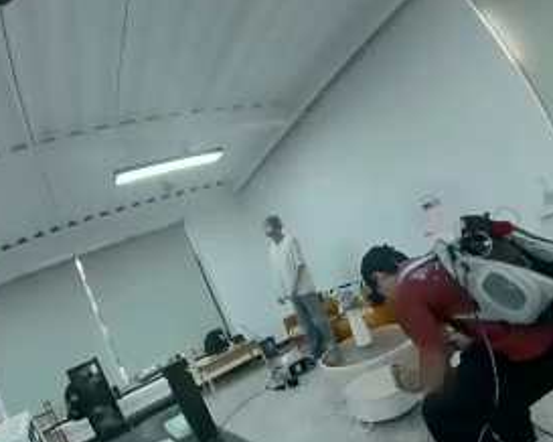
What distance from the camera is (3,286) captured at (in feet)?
10.590

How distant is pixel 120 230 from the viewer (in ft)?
13.727

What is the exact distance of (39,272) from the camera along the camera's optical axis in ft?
11.608

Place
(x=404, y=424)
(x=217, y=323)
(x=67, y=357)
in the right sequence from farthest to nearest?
(x=217, y=323) → (x=67, y=357) → (x=404, y=424)

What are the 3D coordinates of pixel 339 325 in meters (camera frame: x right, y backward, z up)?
(0.690, -3.123, -1.083)

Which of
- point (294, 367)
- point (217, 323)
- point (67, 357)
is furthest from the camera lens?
point (217, 323)

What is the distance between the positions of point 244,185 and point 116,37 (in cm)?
329.6

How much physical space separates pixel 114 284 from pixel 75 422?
200.9 cm

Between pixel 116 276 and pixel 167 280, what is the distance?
2.502 feet

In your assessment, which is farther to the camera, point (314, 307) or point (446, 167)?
point (314, 307)

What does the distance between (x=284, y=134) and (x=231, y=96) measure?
1121 mm

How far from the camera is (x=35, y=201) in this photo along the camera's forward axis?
2850mm

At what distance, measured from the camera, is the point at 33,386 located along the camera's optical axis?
2.969 m

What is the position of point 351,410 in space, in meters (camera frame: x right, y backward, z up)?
(0.473, -1.559, -1.081)

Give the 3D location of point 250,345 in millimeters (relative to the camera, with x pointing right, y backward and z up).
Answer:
(-330, -3796, -1631)

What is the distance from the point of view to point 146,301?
4.144m

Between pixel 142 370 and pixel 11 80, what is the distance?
382.9 cm

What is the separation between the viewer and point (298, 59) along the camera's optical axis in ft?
9.890

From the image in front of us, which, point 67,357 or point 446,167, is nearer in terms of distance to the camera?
point 446,167

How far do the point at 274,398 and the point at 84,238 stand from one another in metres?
3.403

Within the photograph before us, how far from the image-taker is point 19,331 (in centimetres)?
314.2

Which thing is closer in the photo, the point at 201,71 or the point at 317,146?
the point at 201,71

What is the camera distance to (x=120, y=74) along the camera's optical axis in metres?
2.135
